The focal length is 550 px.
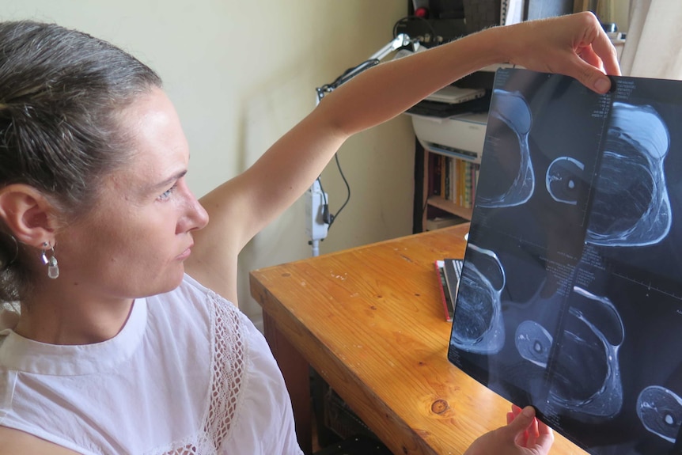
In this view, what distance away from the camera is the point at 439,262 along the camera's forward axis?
127cm

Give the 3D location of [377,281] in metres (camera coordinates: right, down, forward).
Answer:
(0.08, 0.12, 1.21)

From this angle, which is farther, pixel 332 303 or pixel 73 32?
pixel 332 303

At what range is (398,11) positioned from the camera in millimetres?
2119

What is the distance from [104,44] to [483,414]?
0.71 m

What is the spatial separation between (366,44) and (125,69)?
5.28ft

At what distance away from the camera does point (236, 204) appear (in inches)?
37.0

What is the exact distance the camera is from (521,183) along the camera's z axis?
74 cm

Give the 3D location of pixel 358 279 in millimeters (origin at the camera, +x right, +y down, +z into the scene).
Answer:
(38, 117, 1218)

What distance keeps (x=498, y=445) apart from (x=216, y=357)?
420mm

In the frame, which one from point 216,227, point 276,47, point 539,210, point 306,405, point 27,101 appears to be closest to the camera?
point 27,101

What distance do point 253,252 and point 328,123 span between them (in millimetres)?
1222

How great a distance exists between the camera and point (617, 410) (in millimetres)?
652

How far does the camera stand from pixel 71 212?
588 millimetres

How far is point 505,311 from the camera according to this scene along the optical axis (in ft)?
2.56

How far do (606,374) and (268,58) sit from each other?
5.18 ft

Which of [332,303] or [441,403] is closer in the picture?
[441,403]

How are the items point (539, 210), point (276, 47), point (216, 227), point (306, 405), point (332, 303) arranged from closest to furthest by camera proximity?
point (539, 210)
point (216, 227)
point (332, 303)
point (306, 405)
point (276, 47)

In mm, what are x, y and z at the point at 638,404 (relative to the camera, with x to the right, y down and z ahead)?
(345, 206, 634)

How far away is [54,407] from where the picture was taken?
0.64m

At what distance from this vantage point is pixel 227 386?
2.68 feet

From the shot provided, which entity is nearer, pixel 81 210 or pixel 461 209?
pixel 81 210

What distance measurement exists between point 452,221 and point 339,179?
531mm
